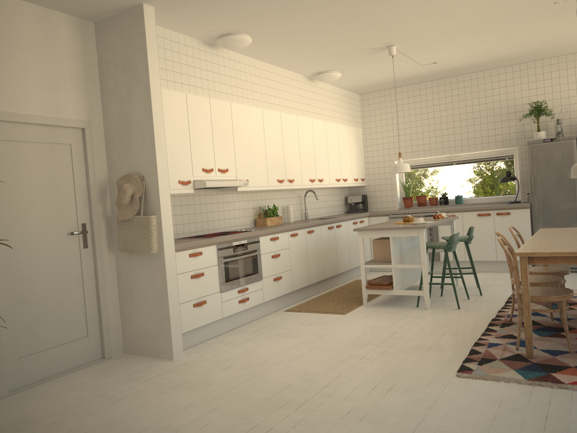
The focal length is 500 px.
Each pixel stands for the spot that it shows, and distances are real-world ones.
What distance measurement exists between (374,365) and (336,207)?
4716 millimetres

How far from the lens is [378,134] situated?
8.24m

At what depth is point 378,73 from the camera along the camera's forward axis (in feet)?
23.0

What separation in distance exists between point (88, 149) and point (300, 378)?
2549mm

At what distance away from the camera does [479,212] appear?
6.97m

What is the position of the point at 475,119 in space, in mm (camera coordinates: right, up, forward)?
(2791, 1393, 7443)

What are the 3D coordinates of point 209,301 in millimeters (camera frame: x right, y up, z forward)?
(-720, -816, 4579)

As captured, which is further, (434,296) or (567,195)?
(567,195)

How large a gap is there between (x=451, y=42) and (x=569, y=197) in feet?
8.39

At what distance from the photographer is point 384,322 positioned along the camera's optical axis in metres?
4.74

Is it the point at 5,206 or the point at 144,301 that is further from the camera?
the point at 144,301

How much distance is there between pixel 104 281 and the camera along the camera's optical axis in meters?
4.27

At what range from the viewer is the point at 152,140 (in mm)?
4054

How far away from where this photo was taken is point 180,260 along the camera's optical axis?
4.28 meters

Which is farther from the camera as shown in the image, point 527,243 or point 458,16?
point 458,16

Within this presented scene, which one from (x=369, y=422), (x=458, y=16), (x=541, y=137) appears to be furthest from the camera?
(x=541, y=137)

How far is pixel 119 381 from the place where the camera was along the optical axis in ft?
12.1

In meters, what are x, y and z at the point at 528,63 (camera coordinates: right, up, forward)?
(3.37, 2.09, 7.03)

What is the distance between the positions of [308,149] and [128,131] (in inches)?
120

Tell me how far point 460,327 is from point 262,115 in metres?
3.19

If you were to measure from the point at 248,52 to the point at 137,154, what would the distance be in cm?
206

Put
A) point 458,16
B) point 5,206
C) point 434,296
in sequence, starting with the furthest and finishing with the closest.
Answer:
point 434,296 > point 458,16 > point 5,206

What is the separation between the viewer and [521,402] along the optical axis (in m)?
2.79
